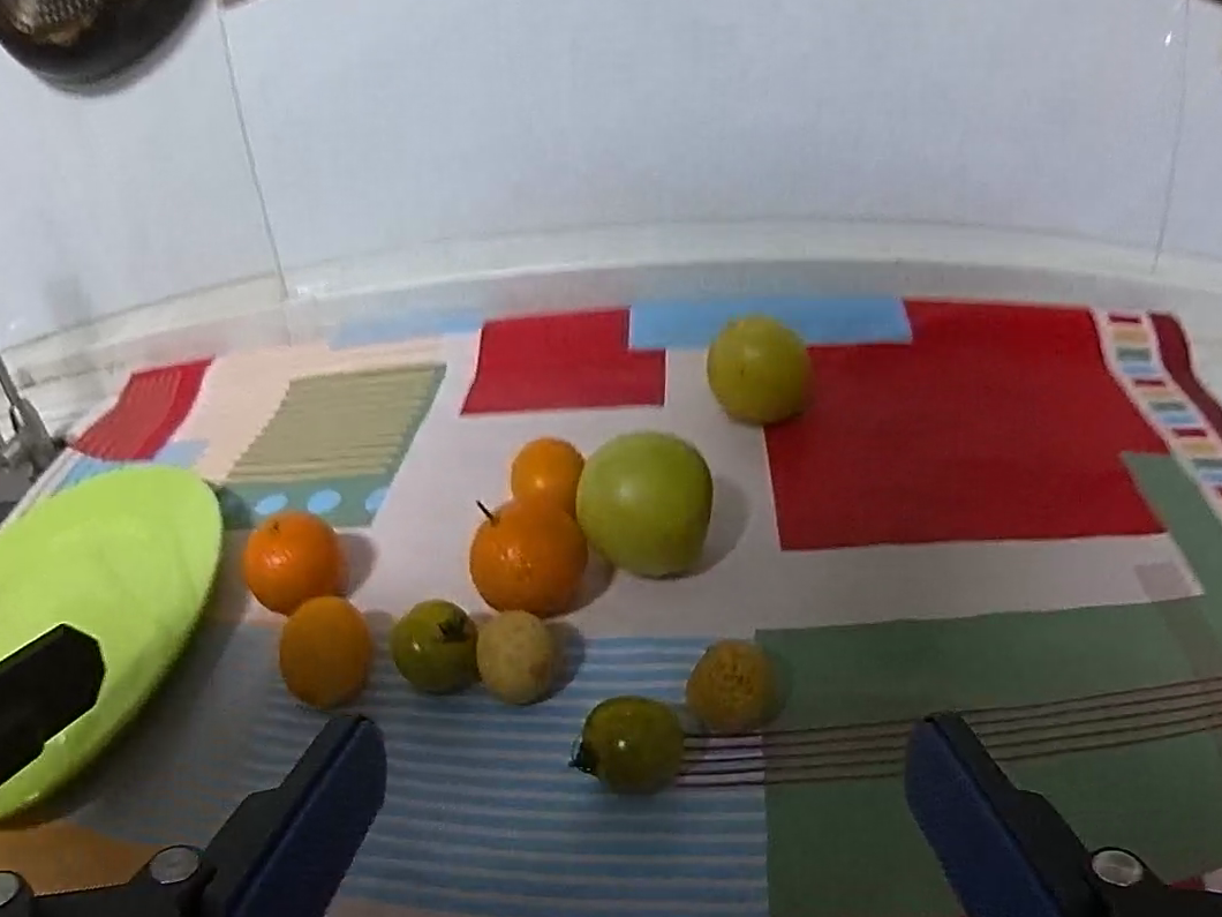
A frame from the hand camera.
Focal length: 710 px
The breadth of the small green fruit is about 2.9 centimeters.
The 3D distance between the plate @ (x=92, y=596) and the small green fruit @ (x=633, y=744) comes to 27.2 centimeters.
Along the camera's viewing axis, the plate is 26.1 centimeters out.
